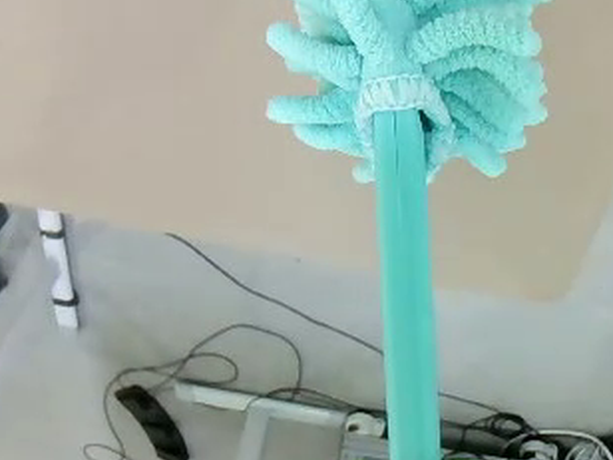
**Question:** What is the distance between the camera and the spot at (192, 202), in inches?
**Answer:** 20 inches

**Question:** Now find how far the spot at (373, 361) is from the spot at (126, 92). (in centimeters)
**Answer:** 145 centimeters

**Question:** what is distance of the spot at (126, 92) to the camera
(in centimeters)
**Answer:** 45 centimeters

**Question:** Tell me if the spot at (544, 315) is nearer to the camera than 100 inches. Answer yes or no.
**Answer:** Yes

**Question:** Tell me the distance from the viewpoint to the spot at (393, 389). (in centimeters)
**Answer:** 13 centimeters

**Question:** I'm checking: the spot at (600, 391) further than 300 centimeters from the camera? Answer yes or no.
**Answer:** No

